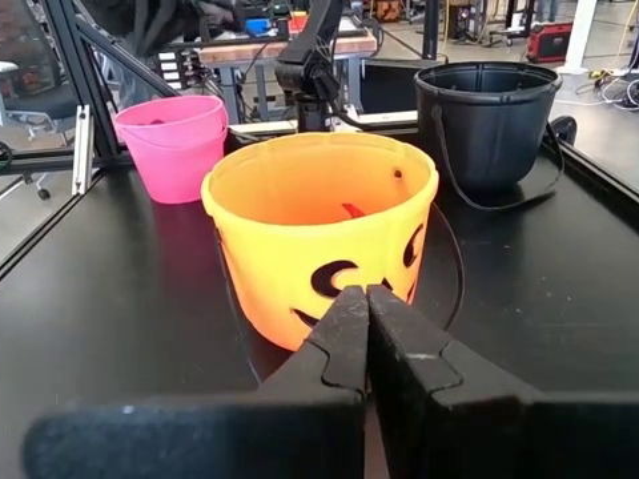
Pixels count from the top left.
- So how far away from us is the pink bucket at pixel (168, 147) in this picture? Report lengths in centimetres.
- Depth: 54.3 cm.
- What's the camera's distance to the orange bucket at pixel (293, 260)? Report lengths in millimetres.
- Looks like 272 mm.
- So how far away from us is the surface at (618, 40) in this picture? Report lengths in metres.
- Maybe 4.451 m.
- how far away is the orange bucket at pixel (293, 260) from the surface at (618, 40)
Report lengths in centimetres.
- About 563.3 cm apart.
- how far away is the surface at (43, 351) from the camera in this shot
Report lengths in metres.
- Roughly 0.371 m from the viewpoint.
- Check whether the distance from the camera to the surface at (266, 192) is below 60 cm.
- yes
